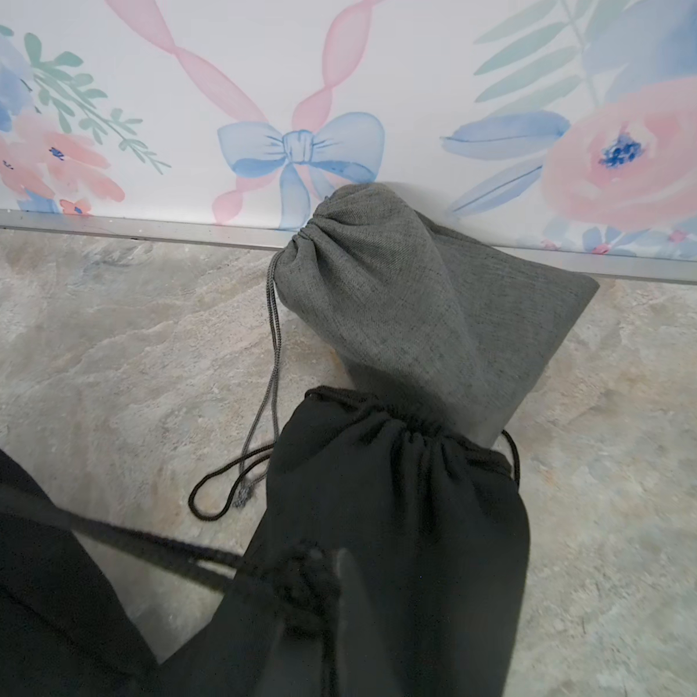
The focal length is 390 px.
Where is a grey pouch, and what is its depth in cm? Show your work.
Position in the image: (421, 302)
Edge pixels: (283, 249), (545, 366)
Size in the image = √((545 - 283)² + (366 - 249)²) = 287 px
Physical size ≈ 19.1 cm
Depth = focal length × physical size / size in the image = 390 × 19.1 / 287 = 26.0 cm
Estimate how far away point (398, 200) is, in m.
0.277
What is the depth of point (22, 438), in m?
0.303
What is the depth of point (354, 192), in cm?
29.1
